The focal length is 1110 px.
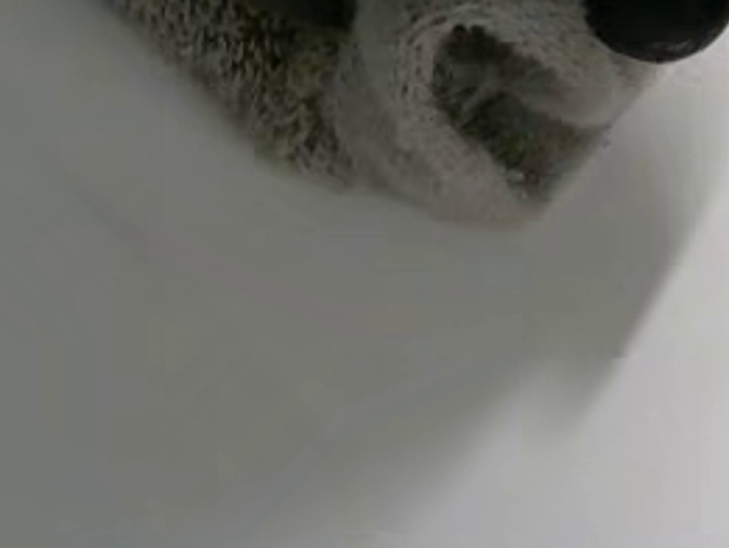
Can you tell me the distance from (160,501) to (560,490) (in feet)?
0.161

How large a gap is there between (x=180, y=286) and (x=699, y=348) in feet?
0.269

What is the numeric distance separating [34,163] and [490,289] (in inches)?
2.26

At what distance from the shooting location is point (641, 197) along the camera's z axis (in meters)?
0.171

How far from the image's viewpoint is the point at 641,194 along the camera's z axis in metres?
0.170

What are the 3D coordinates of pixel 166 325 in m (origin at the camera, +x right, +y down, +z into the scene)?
(-0.019, 0.005, 0.114)

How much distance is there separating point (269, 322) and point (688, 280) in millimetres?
76

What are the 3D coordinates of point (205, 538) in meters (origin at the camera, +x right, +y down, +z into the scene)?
(-0.014, 0.024, 0.109)

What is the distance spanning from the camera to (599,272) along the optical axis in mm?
156

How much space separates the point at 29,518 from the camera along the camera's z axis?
0.102m

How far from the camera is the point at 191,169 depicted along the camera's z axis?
122 mm

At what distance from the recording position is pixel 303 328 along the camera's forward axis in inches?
4.81

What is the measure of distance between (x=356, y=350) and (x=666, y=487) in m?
0.048

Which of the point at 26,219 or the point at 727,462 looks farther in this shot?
the point at 727,462

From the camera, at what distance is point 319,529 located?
0.115 metres

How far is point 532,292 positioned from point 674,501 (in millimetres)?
32

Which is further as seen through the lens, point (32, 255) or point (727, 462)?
point (727, 462)

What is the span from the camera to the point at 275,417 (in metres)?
0.118

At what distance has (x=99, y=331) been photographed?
11.0cm

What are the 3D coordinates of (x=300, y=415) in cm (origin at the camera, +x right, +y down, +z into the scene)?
(-0.6, 1.4, 11.9)
